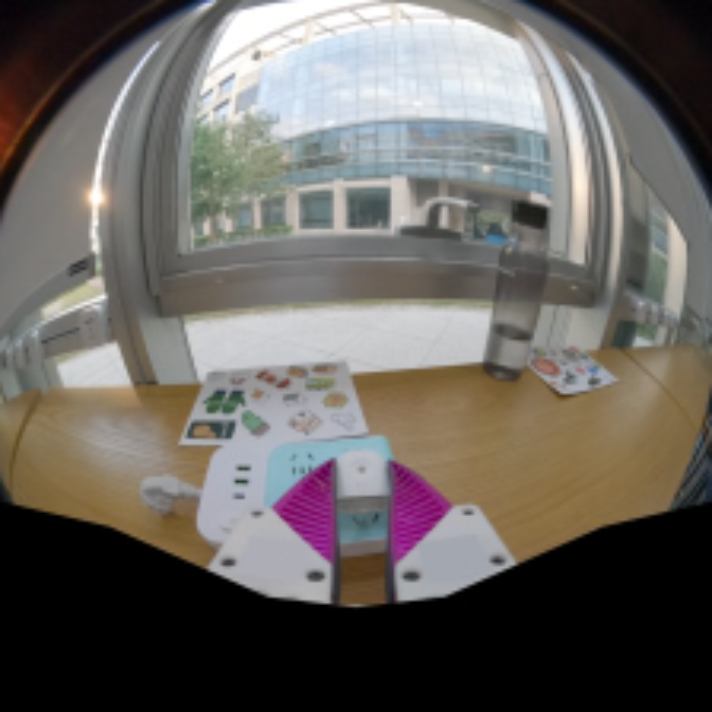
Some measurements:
Tell me the distance between the camera and the spot at pixel column 573, row 227. 17.3 inches.
the spot at pixel column 484, row 411 or the spot at pixel column 360, row 459 nearer to camera The spot at pixel column 360, row 459.
Ranking the spot at pixel column 379, row 220 and the spot at pixel column 433, row 421 by distance from the camera, which comes out farther? The spot at pixel column 379, row 220.
Kindly provide the distance between the spot at pixel column 170, row 395 and the spot at pixel column 519, row 230. 20.6 inches.
Camera-to-spot at pixel column 170, row 395 range? 12.9 inches.
